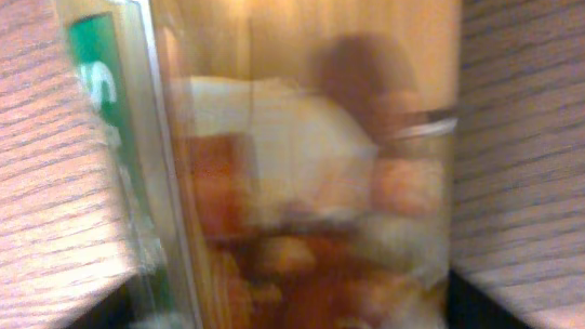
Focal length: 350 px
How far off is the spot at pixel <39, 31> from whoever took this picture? 9.3 cm
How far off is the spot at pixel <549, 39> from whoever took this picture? 7.8 cm
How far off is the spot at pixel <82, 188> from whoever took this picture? 10.5 cm
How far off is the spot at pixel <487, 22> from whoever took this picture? 7.8 cm
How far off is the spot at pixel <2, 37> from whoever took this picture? 9.5 cm
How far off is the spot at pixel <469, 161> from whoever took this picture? 8.7 cm
